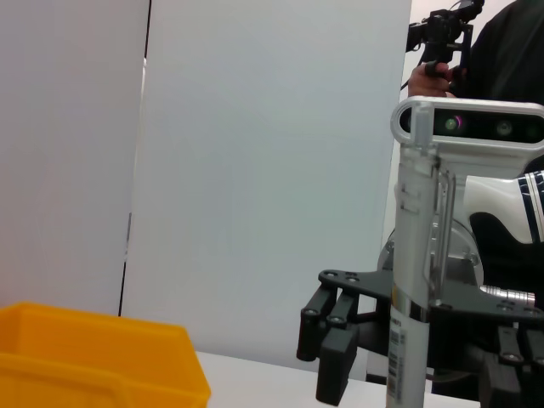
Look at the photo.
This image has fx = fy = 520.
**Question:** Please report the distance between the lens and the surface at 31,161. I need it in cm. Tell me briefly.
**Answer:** I'd say 54.1 centimetres.

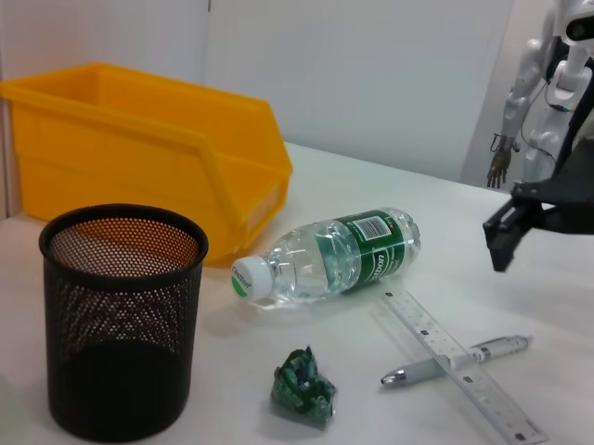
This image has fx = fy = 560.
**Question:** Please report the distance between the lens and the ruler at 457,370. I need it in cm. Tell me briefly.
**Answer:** I'd say 39.1 centimetres.

